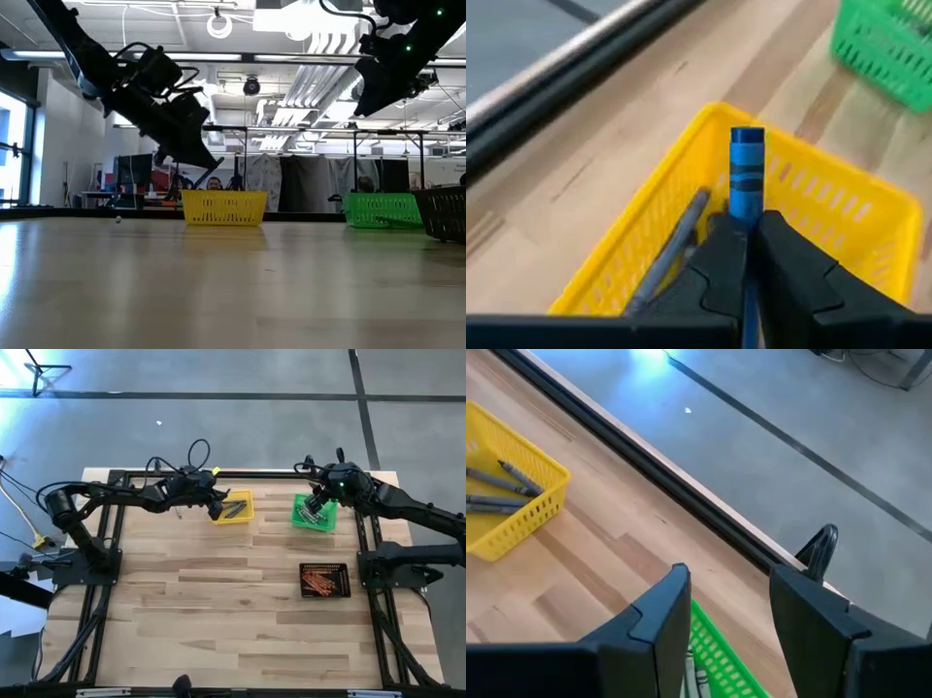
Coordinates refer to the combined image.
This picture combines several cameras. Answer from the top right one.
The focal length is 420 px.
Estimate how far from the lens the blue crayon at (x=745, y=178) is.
3.9 inches
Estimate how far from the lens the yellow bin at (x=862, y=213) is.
8.0 inches
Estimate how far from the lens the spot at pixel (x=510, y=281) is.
7.8 inches
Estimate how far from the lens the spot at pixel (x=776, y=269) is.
3.0 inches
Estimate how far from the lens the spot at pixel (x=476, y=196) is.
8.6 inches
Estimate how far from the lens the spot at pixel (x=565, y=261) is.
8.2 inches
